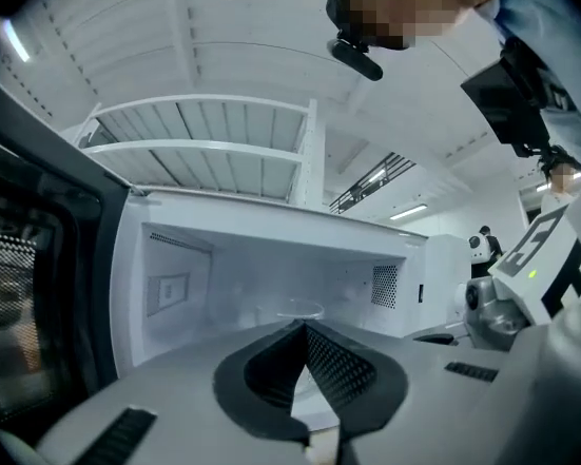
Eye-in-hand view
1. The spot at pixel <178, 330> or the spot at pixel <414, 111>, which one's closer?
I'd say the spot at pixel <178, 330>.
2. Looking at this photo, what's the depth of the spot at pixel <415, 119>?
Roughly 1494 mm from the viewpoint.
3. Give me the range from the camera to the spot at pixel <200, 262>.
Around 307 mm.
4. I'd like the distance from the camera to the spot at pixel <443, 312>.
127 mm, roughly.
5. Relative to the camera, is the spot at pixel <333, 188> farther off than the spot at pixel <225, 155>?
yes
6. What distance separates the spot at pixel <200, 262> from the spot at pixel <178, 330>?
Close to 139 mm.
